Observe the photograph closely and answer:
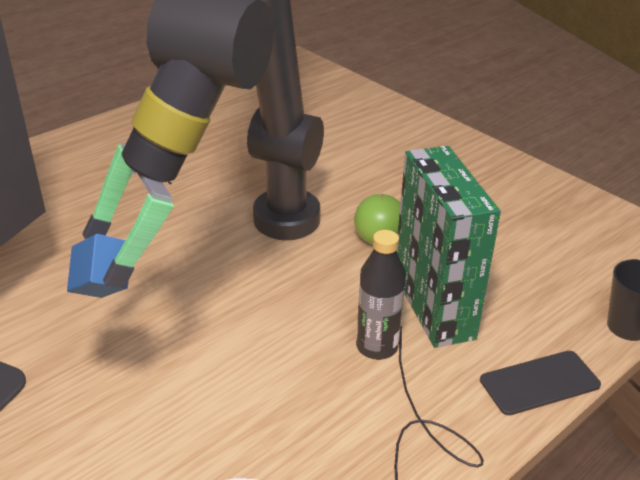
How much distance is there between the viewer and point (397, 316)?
1.006 m

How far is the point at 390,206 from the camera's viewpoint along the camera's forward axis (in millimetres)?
1198

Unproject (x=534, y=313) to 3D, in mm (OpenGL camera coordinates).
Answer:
(304, -104, -1119)

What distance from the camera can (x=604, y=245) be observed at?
1.250m

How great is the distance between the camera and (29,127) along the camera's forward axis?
11.210 ft

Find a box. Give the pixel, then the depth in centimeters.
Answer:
[445,244], 96.4 centimeters

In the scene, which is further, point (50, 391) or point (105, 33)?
point (105, 33)

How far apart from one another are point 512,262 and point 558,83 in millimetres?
2888

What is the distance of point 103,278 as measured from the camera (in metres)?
0.790

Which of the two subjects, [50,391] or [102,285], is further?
[50,391]

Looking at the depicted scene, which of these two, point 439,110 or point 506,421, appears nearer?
point 506,421

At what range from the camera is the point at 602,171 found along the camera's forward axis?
3.203 metres

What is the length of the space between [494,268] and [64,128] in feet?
2.829

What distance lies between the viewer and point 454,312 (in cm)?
102.8

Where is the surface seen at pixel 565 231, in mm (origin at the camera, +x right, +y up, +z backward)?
(397, 14, -1278)

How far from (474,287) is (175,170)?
43.1cm

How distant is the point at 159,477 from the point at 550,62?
11.911 feet

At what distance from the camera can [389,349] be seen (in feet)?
3.393
